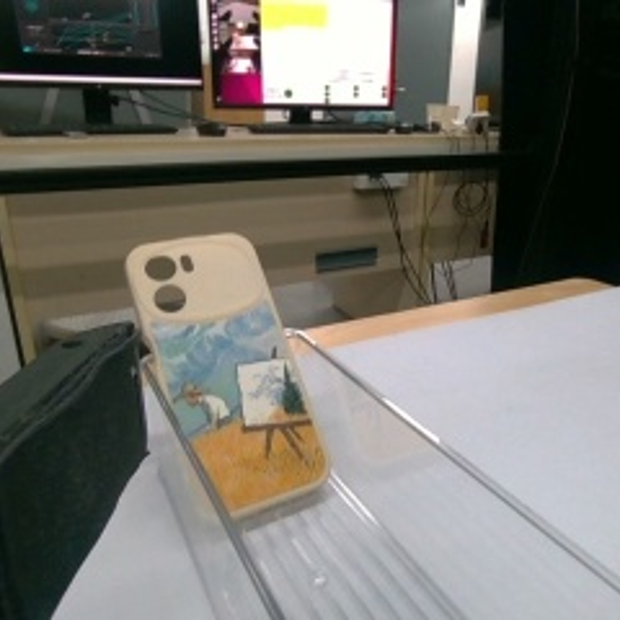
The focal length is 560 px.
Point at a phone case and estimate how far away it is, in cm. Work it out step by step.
Position in the image: (226, 370)
Opposite edges: (178, 241), (274, 503)
Span in the image = sqrt((274 - 178)^2 + (503 - 241)^2) = 279 px
Physical span ≈ 16.6 cm
Depth = focal length * physical span / span in the image = 560 * 16.6 / 279 = 33.3 cm
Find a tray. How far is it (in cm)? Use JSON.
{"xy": [409, 543], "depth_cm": 28.3}
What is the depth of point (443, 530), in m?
0.254
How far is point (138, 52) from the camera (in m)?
1.637
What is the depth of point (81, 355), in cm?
8.4
